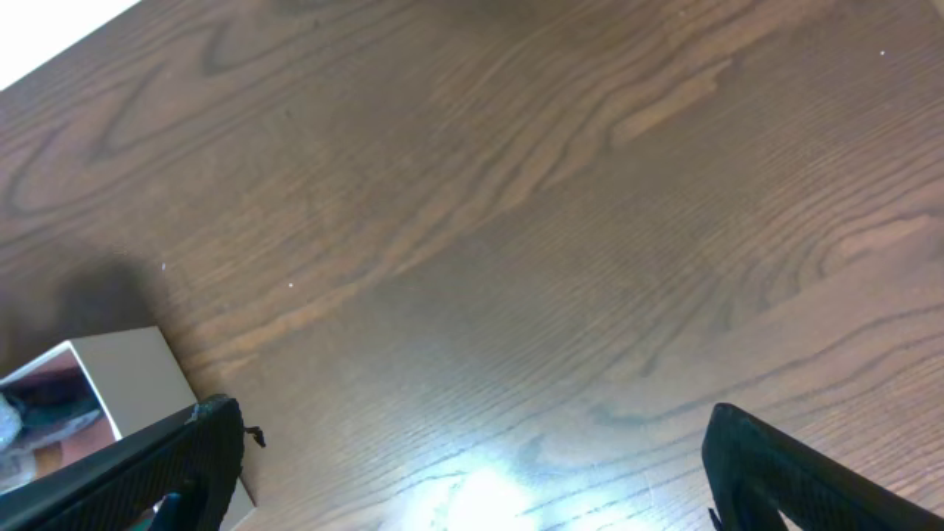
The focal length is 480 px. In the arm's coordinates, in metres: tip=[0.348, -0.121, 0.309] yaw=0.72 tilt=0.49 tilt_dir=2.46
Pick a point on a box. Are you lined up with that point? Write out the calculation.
Box: pixel (126, 360)
Where the gripper would land: (502, 324)
Gap right in the image ≈ -0.302 m
Gap up in the image ≈ -0.029 m
Image right, in the arm's axes = (cos(yaw), sin(yaw)) = (cos(0.72), sin(0.72)) = (0.752, 0.659)
Image up, in the arm's axes = (-sin(yaw), cos(yaw)) = (-0.659, 0.752)
Move = gap right * image right + gap up * image up = -0.302 * (0.752, 0.659) + (-0.029) * (-0.659, 0.752) = (-0.208, -0.221) m
New position = tip + move = (0.348, -0.121) + (-0.208, -0.221) = (0.140, -0.342) m
Distance to move = sqrt((-0.208)^2 + (-0.221)^2) = 0.303 m
Lined up (within 0.02 m)? 0.303 >= 0.02, so no
